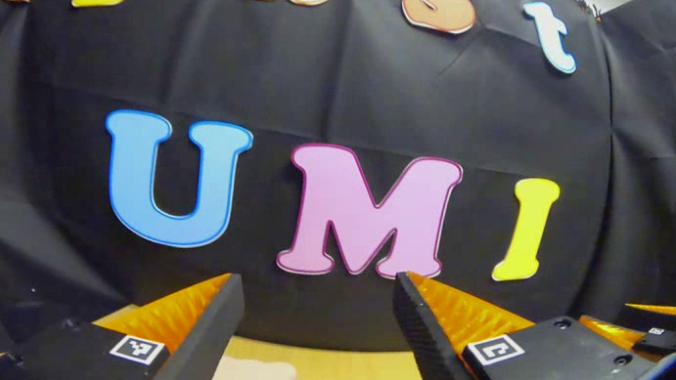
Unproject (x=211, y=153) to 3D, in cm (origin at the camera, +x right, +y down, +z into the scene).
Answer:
(-25.3, -7.6, 59.9)

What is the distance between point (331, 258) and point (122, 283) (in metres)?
0.590

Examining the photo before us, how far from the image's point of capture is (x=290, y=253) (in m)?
0.637

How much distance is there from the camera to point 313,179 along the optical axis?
624 mm

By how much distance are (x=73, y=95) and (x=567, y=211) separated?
1331 mm

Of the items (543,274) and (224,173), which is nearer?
(224,173)

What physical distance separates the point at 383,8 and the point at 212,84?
449mm

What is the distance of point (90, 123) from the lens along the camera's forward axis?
553mm

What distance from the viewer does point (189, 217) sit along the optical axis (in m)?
0.608

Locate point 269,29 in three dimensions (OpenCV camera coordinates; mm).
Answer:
(-151, -392, 598)

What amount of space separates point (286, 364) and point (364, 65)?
84.6cm

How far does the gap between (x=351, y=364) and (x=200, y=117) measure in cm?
78.9

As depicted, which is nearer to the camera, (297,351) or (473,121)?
(473,121)

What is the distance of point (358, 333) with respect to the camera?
2.382 feet

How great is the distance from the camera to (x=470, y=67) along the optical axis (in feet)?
2.170

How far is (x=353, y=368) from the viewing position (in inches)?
28.09

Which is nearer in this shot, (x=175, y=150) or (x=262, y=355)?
(x=175, y=150)

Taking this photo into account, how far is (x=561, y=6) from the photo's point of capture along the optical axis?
0.739m

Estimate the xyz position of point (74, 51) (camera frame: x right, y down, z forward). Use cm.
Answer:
(-67.3, -35.6, 51.5)

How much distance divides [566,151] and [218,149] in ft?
2.902

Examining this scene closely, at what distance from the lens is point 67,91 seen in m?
0.528
